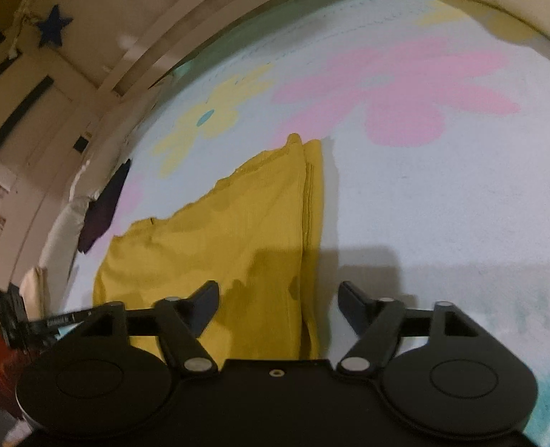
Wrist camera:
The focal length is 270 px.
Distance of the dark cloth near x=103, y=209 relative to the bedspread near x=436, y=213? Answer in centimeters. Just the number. 72.6
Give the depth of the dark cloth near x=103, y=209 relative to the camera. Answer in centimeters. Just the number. 60.9
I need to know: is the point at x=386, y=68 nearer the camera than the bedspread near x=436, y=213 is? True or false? False
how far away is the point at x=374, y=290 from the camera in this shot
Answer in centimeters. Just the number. 15.9
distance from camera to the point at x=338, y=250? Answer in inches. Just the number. 7.4
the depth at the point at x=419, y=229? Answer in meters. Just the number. 0.159
